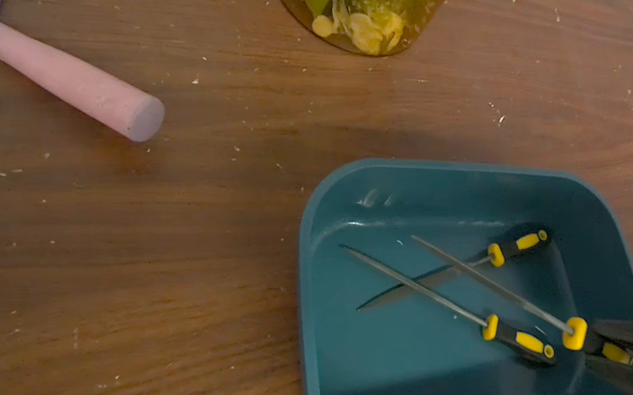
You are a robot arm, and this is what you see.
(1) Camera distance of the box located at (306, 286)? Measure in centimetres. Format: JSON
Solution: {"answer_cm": 22.9}
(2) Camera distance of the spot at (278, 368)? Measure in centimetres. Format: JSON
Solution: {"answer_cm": 27.7}
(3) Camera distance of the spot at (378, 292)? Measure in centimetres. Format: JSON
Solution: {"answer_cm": 30.1}
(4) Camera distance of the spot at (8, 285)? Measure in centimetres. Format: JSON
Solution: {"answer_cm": 26.7}
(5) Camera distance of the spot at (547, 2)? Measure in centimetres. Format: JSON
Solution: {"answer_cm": 48.4}
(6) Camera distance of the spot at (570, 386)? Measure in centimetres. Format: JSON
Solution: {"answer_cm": 30.3}
